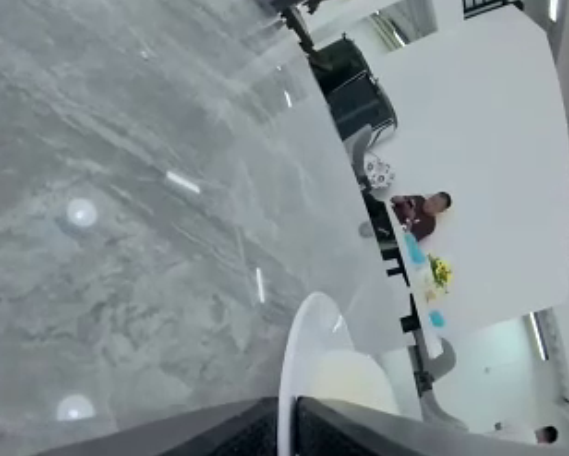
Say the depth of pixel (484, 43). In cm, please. Around 302.8 cm.
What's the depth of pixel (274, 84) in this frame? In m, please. It's 0.345 m away.
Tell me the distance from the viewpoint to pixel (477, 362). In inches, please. I'd say 151.2 in.
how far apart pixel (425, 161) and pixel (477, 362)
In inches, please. It's about 140.8 in.
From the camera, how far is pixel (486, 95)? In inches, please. 112.4 in from the camera.
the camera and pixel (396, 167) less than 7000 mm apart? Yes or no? yes
